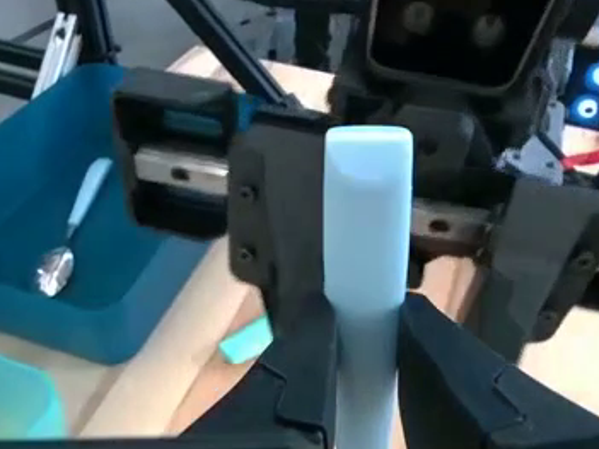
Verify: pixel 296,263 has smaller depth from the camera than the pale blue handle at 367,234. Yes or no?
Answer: no
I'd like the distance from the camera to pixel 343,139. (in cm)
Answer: approximately 8.3 cm
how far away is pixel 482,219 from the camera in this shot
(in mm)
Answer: approximately 159 mm
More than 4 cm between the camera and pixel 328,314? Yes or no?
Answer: yes
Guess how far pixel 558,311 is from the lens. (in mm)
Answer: approximately 157 mm
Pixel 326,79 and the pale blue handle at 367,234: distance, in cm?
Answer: approximately 60.6 cm
